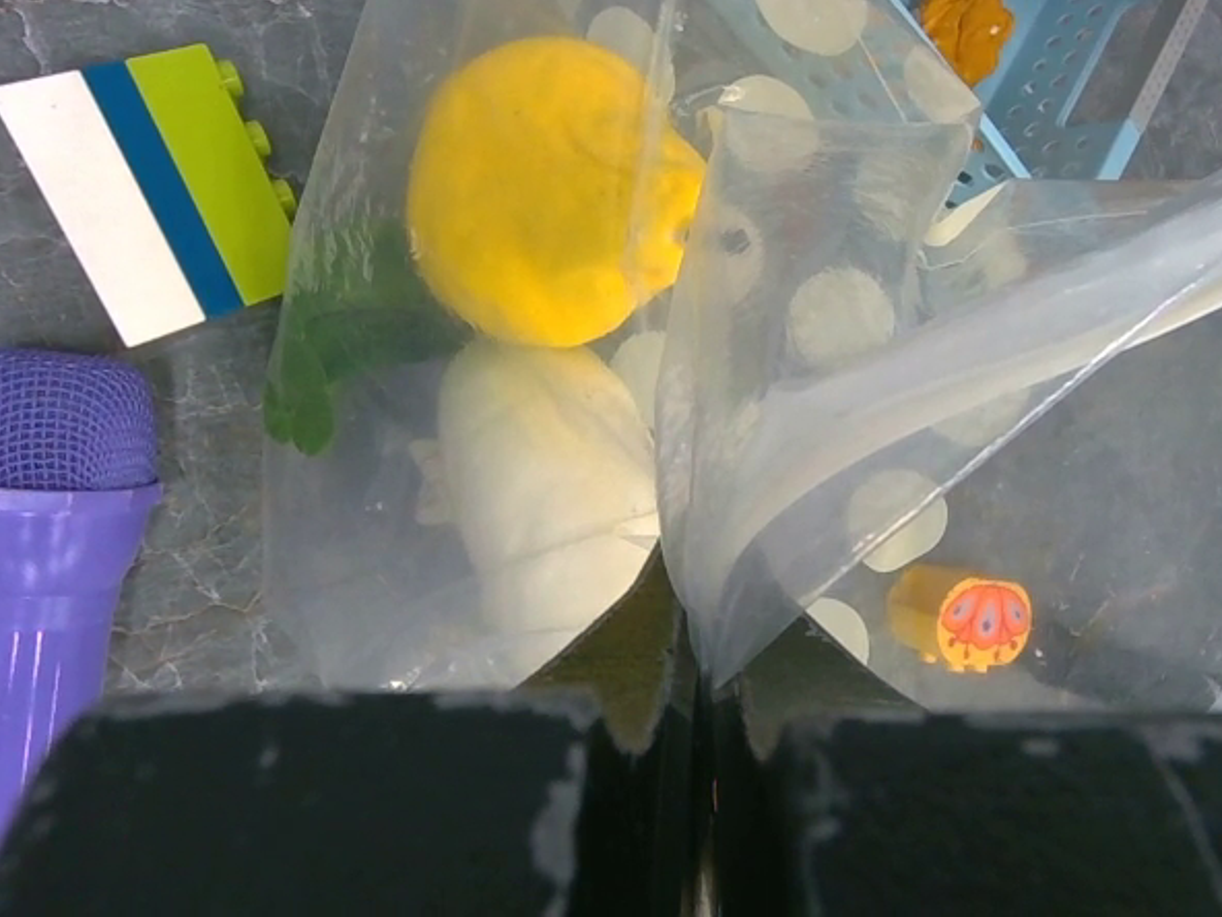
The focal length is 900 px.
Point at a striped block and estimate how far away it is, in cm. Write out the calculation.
Pixel: (143, 151)
Opposite edges: (60, 225), (263, 132)
Size in pixels = sqrt((263 - 60)^2 + (225 - 132)^2) = 223 px
Real size: about 5.3 cm
Depth = focal length * real size / size in pixels = 900 * 5.3 / 223 = 21.4 cm
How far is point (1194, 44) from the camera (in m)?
0.516
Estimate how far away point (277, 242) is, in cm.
24.1
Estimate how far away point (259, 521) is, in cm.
26.4
